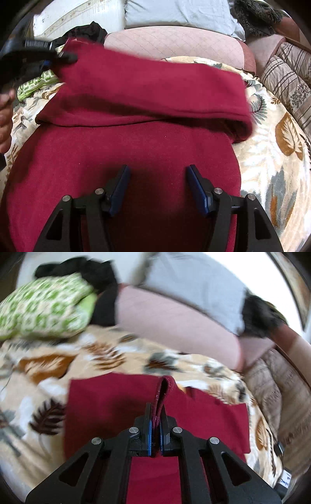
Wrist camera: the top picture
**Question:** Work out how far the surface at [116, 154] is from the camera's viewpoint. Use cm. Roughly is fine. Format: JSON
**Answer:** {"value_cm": 12}

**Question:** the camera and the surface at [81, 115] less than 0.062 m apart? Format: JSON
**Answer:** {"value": false}

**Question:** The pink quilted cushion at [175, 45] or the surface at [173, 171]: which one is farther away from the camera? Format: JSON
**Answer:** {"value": "pink quilted cushion at [175, 45]"}

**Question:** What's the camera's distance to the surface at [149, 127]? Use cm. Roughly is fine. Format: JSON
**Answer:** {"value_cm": 15}

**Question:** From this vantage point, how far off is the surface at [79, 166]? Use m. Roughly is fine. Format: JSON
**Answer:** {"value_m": 0.11}

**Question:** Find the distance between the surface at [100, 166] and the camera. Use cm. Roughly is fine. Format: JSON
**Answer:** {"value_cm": 11}

